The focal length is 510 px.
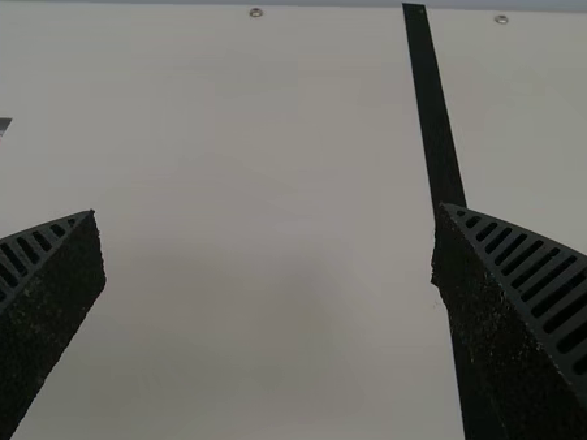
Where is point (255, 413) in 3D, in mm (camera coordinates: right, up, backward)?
(-20, -105, -275)

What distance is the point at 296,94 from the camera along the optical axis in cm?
45.3

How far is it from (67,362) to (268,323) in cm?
11.9

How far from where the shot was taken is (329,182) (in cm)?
38.4

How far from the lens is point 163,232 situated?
1.164 ft

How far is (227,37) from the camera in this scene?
1.673 feet

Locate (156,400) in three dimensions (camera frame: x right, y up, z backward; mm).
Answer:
(-75, -99, -280)

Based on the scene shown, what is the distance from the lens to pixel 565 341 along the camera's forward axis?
7.7cm

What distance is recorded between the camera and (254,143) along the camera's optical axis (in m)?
0.412

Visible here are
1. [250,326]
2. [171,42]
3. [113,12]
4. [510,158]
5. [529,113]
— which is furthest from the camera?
[113,12]

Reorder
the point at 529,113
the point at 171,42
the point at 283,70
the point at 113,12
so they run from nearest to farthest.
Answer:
1. the point at 529,113
2. the point at 283,70
3. the point at 171,42
4. the point at 113,12

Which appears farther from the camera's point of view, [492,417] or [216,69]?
[216,69]

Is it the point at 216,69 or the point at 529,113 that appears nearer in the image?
the point at 529,113

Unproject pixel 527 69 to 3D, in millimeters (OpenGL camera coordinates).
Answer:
(219, 141, -476)

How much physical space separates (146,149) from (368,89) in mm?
199

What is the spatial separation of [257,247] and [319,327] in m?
0.072

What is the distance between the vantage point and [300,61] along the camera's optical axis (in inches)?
18.99

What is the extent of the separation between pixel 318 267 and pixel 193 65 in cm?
25.2

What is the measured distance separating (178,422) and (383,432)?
109 millimetres

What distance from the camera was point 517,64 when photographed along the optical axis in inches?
18.90

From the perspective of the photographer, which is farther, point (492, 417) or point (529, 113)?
point (529, 113)

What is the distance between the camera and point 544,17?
0.534m

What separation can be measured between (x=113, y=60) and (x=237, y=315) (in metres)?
0.304
